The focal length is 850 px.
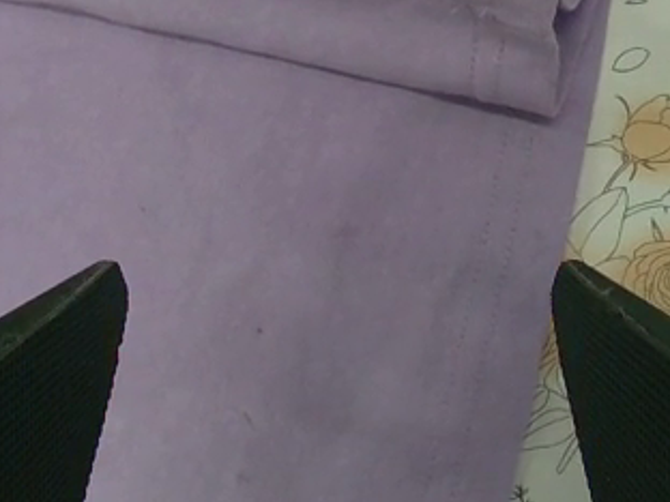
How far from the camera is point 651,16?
209 millimetres

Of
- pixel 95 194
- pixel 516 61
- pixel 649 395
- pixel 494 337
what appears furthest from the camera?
pixel 95 194

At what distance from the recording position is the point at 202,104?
0.752 ft

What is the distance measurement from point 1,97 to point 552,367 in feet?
0.555

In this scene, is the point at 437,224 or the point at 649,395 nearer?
the point at 649,395

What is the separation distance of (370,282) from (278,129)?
4.8cm

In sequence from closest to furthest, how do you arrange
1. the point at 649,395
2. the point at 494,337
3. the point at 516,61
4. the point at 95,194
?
1. the point at 649,395
2. the point at 516,61
3. the point at 494,337
4. the point at 95,194

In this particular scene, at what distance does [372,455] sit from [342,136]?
3.21 inches

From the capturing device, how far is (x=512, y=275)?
0.211 meters

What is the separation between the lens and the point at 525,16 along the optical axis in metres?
0.170

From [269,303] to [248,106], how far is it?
53 millimetres

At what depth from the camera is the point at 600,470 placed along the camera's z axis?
12.7 centimetres

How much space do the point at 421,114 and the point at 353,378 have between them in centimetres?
7.0

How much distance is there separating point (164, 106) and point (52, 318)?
125mm

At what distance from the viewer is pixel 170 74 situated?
0.231 meters

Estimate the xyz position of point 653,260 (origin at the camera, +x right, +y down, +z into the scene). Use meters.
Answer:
(0.078, 0.002, 0.206)

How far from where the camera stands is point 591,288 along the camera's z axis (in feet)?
0.429

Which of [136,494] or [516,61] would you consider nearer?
[516,61]

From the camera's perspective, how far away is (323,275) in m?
0.220

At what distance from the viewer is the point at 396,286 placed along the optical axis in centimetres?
21.7

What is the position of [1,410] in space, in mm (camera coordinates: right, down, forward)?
(-39, 18, 99)

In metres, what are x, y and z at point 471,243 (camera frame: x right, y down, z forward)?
(0.034, -0.002, 0.213)

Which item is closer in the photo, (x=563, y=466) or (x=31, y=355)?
(x=31, y=355)
